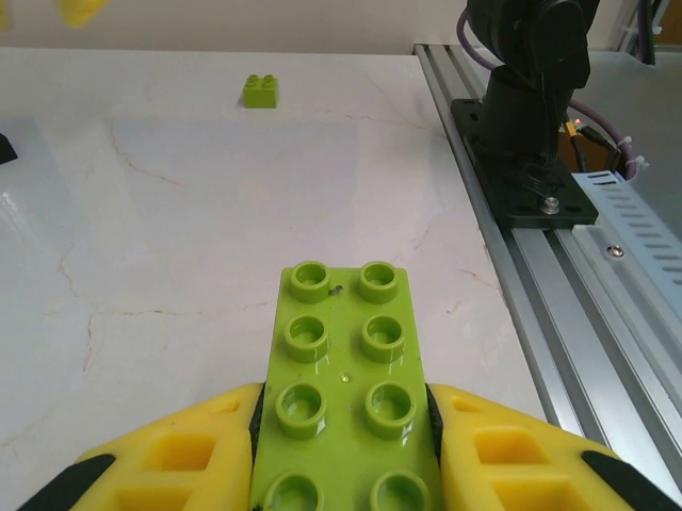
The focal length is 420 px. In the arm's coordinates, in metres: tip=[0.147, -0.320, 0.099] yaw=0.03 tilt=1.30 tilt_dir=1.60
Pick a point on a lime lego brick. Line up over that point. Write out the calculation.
Lime lego brick: at (343, 394)
Going straight down, the gripper lands at: (348, 410)
Gap right in the image: about 0.000 m
Gap up in the image: about -0.005 m (measured parallel to the ground, though from here the point appears above the landing spot)
Image right, in the arm's axes = (cos(yaw), sin(yaw)) = (cos(0.03), sin(0.03)) = (1.000, 0.030)
Image up, in the arm's axes = (-sin(yaw), cos(yaw)) = (-0.030, 1.000)
Move = gap right * image right + gap up * image up = 0.000 * (1.000, 0.030) + (-0.005) * (-0.030, 1.000) = (0.000, -0.005) m
Goal = tip + move = (0.147, -0.320) + (0.000, -0.005) = (0.147, -0.325) m
Length of the move = sqrt(0.000^2 + (-0.005)^2) = 0.005 m
Lined up already (within 0.02 m)? 0.005 < 0.02, so yes
